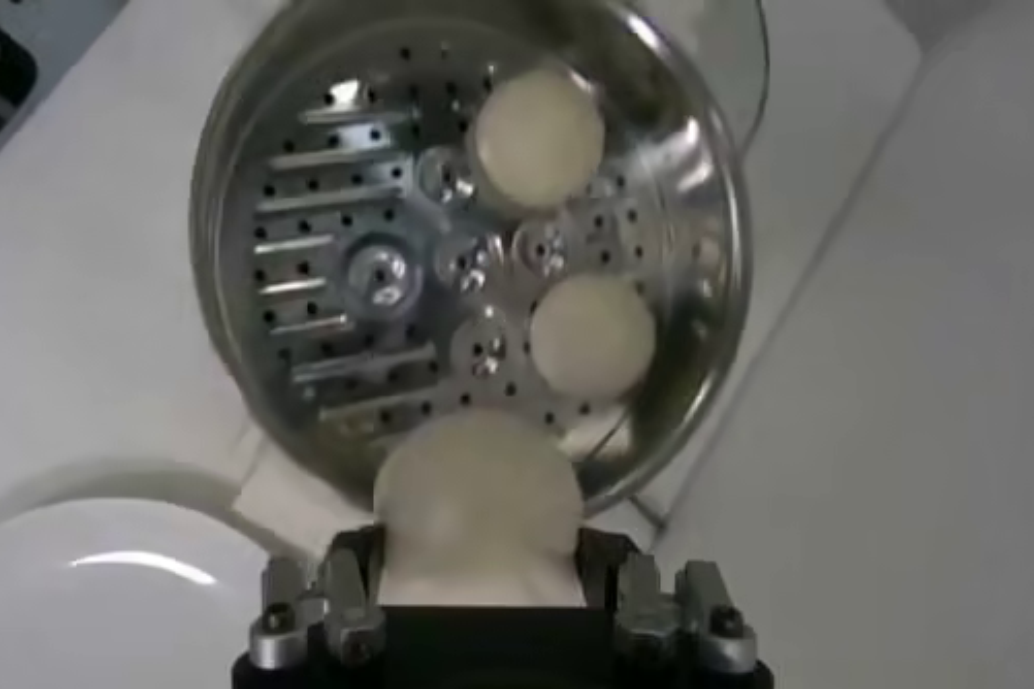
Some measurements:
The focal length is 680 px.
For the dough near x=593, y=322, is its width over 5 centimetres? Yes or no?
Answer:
Yes.
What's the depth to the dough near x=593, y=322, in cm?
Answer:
~38.6 centimetres.
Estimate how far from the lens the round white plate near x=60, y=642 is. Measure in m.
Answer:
~0.474 metres.
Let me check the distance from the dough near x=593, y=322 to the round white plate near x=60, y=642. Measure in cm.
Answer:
~42.8 centimetres.
